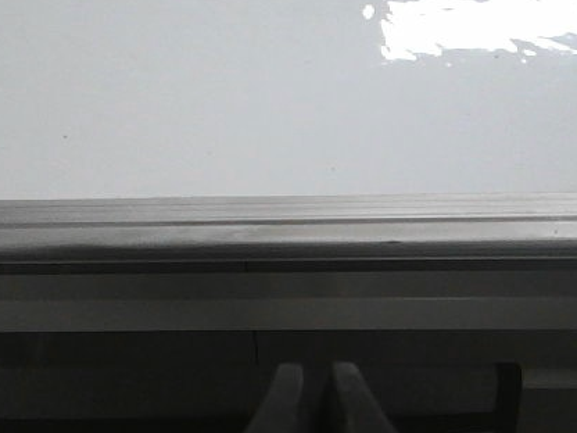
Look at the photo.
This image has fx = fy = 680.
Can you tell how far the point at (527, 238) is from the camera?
The camera is 9.1 inches from the point at (527, 238).
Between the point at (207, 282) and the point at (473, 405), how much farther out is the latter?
It's 3.2 inches farther away.
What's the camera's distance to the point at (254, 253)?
I'd say 9.5 inches.
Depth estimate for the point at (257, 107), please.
Depth: 10.0 inches.
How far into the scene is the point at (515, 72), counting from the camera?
It's roughly 9.6 inches from the lens.
